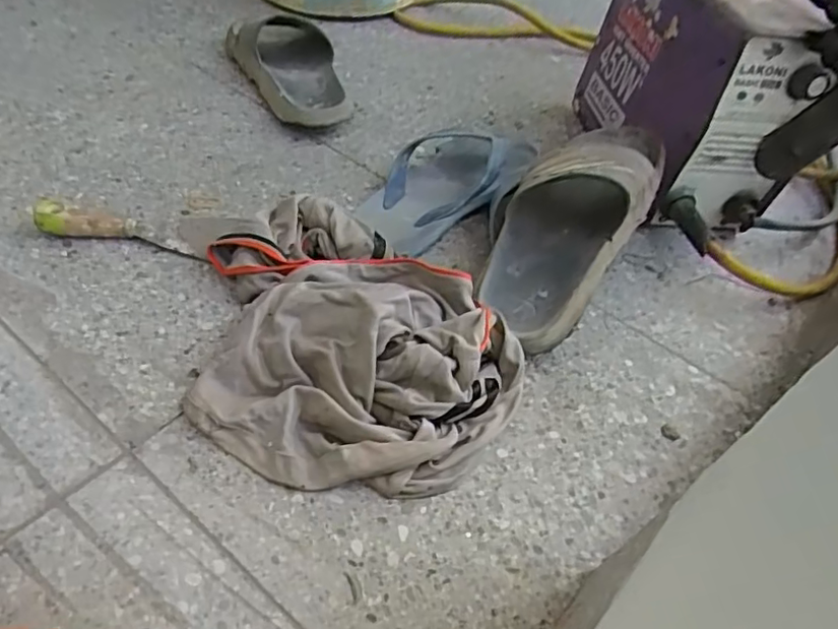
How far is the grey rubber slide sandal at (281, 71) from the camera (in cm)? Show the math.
Edges: (251, 19), (332, 128)
Actual size: about 16.5 cm
Apparent size = sqrt((332 - 251)^2 + (128 - 19)^2) = 136 px
Focal length: about 590 px
Distance from the camera = focal length * actual size / apparent size = 590 * 16.5 / 136 = 71.6 cm
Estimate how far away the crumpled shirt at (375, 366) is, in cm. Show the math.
Edges: (185, 393), (521, 393)
Actual size: about 27.0 cm
Apparent size = 521 - 185 = 336 px
Distance from the camera = focal length * actual size / apparent size = 590 * 27.0 / 336 = 47.4 cm
